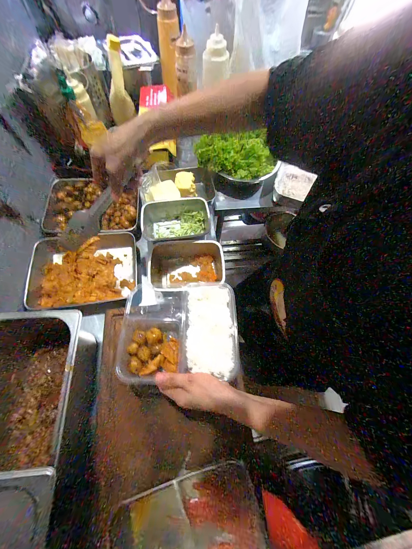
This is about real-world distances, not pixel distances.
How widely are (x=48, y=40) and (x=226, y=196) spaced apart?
0.710 m

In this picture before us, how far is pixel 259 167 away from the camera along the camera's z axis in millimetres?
603

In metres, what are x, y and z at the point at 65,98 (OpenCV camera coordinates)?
(-0.399, -0.502, 0.545)

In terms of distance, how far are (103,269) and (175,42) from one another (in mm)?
801

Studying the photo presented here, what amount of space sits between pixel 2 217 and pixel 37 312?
26.1 cm

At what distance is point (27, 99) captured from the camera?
48.6 centimetres

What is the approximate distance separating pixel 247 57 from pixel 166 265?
932mm

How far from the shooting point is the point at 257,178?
1.989 ft

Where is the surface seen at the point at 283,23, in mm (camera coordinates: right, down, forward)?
(285, -920, 702)

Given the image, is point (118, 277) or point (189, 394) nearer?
point (189, 394)

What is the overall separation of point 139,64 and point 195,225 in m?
0.669

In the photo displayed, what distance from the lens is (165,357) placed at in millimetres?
352

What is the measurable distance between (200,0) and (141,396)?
1358 mm

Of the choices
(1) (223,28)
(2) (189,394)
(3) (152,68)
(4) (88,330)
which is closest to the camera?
(2) (189,394)

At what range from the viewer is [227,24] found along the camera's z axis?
2.627 feet

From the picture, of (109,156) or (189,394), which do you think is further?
(109,156)

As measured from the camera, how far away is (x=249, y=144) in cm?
57.2

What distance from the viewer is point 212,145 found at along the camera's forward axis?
0.574 m

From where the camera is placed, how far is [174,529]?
349mm

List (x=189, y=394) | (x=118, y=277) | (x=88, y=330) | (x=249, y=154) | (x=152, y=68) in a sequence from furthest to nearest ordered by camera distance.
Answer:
(x=152, y=68), (x=249, y=154), (x=118, y=277), (x=88, y=330), (x=189, y=394)

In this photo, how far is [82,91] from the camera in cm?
58.9

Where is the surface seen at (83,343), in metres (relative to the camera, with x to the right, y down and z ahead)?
(-0.286, 0.160, 0.445)

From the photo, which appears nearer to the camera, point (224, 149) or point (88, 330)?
point (88, 330)
